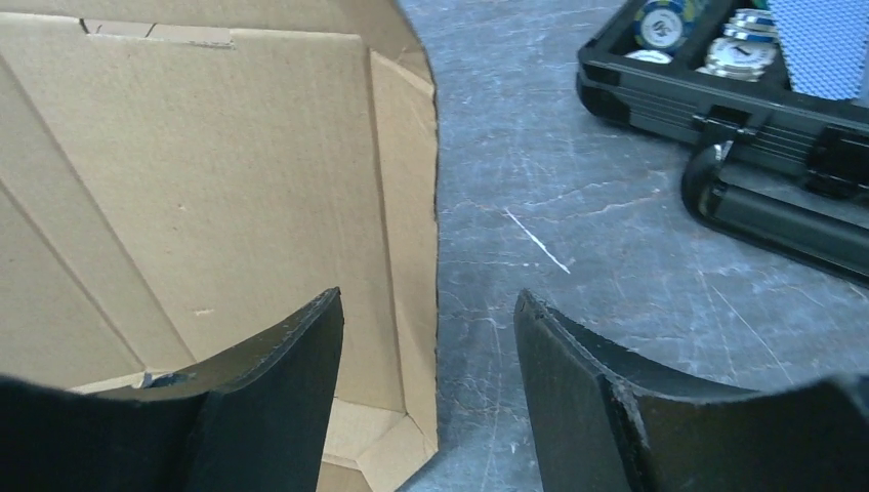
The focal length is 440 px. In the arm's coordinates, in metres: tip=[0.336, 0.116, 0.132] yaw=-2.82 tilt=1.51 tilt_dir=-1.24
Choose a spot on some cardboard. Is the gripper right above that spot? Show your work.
Cardboard: pixel (218, 128)
Going straight down, the gripper lands at: (434, 310)
Offset right in the image ≈ -0.058 m
Offset up in the image ≈ 0.040 m
Image right, in the arm's axes = (cos(yaw), sin(yaw)) = (cos(-2.82), sin(-2.82)) = (-0.949, -0.316)
Image up, in the arm's axes = (-sin(yaw), cos(yaw)) = (0.316, -0.949)
Move = offset right × image right + offset up × image up = -0.058 × (-0.949, -0.316) + 0.040 × (0.316, -0.949) = (0.068, -0.020) m
New position = tip + move = (0.336, 0.116) + (0.068, -0.020) = (0.404, 0.096) m
Length of the move = √(0.068² + (-0.020)²) = 0.071 m
Lined up (within 0.02 m)? 0.071 ≥ 0.02, so no
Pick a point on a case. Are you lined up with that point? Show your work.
Case: pixel (794, 133)
Going straight down, the gripper lands at: (434, 310)
Offset right in the image ≈ 0.189 m
Offset up in the image ≈ 0.116 m
Image right, in the arm's axes = (cos(yaw), sin(yaw)) = (cos(-2.82), sin(-2.82)) = (-0.949, -0.316)
Image up, in the arm's axes = (-sin(yaw), cos(yaw)) = (0.316, -0.949)
Move = offset right × image right + offset up × image up = 0.189 × (-0.949, -0.316) + 0.116 × (0.316, -0.949) = (-0.143, -0.170) m
New position = tip + move = (0.336, 0.116) + (-0.143, -0.170) = (0.193, -0.054) m
Length of the move = √((-0.143)² + (-0.170)²) = 0.222 m
Lined up (within 0.02 m)? 0.222 ≥ 0.02, so no
